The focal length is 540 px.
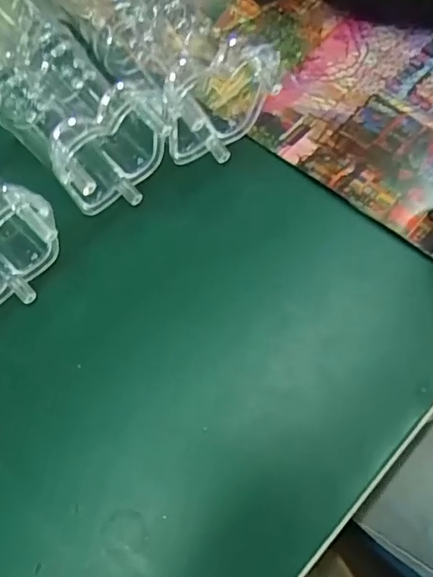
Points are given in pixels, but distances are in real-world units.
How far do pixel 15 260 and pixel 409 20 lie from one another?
243mm

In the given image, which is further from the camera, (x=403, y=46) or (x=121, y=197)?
(x=403, y=46)

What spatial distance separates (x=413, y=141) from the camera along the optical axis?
0.271 meters

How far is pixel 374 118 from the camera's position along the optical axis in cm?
27.8

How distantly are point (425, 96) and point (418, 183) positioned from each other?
5.6 centimetres

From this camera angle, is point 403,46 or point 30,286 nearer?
point 30,286

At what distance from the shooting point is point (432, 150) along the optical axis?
0.875 feet

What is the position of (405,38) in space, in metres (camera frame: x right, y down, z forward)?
(0.101, -0.133, 0.303)

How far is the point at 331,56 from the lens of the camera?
0.297 metres

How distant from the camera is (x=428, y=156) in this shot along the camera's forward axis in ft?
0.870

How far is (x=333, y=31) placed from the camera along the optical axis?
12.08 inches

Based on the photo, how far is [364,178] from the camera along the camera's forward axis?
0.260m

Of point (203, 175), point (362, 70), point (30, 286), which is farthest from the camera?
point (362, 70)

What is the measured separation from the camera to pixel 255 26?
31.1cm

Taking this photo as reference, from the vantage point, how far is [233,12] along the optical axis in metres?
0.316

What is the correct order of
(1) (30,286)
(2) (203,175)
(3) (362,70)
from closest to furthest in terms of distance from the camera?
(1) (30,286) → (2) (203,175) → (3) (362,70)

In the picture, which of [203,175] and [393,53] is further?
[393,53]

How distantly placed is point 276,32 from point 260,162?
87mm

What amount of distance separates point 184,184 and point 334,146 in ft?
0.248

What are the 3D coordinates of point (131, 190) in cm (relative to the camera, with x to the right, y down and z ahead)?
(-4.1, -4.6, 25.8)

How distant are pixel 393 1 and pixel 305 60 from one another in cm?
5.3

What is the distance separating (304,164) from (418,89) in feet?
0.250

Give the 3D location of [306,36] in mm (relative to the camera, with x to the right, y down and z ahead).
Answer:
(48, -137, 306)
